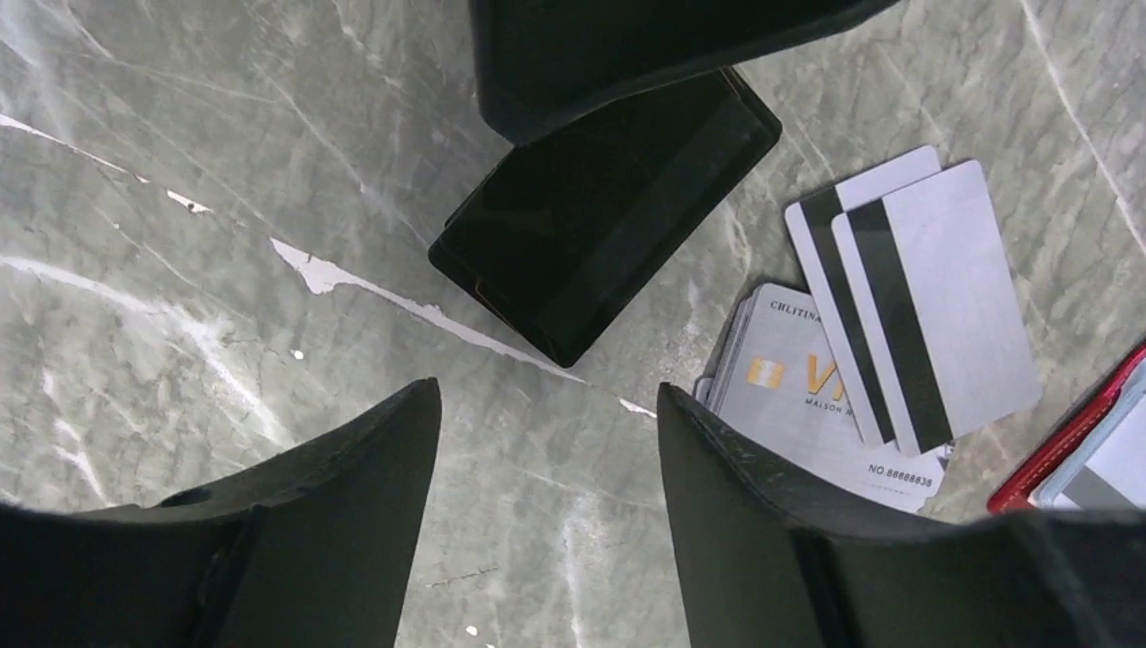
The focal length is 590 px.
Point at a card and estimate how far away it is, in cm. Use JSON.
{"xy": [916, 239], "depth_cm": 18.4}
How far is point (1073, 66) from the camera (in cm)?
18.1
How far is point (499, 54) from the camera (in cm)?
10.4
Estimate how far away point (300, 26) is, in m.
0.153
